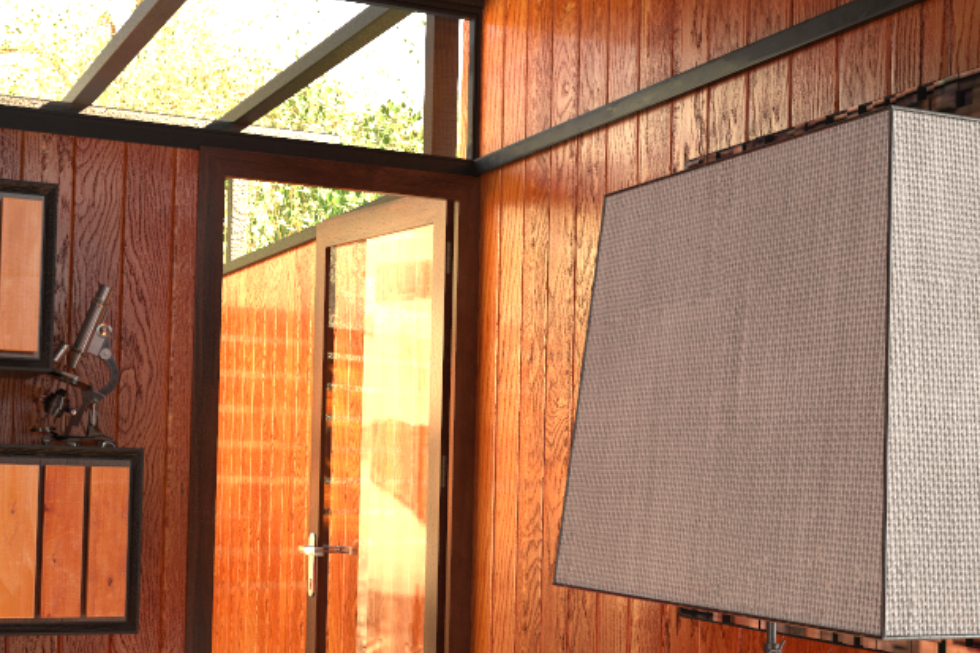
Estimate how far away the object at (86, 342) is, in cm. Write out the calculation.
Opposite edges: (102, 283), (92, 446)
True span ≈ 34.9 cm
Apparent span = √((102 - 92)² + (446 - 283)²) = 163 px
Focal length ≈ 1400 px
Depth = focal length · true span / apparent span = 1400 · 34.9 / 163 = 299.8 cm
